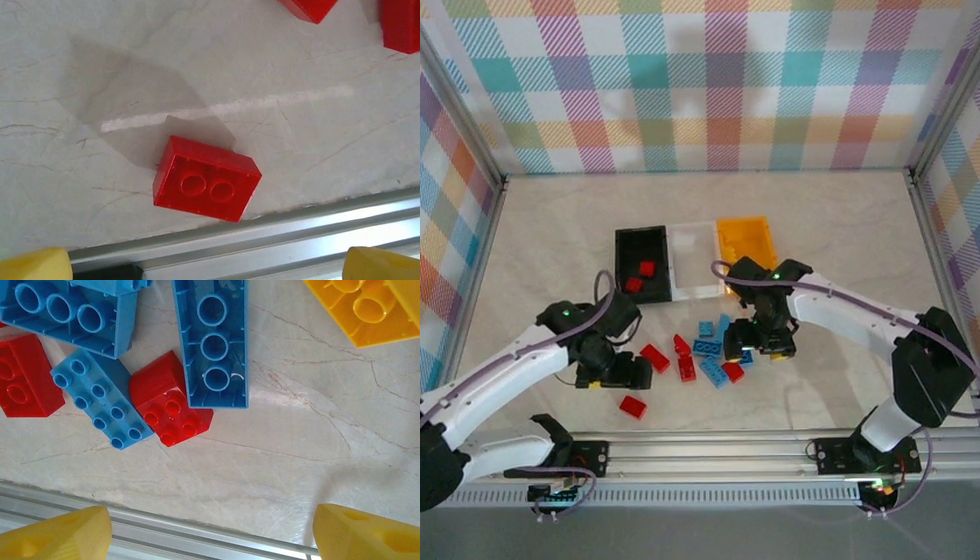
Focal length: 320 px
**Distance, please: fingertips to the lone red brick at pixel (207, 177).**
7.1 cm

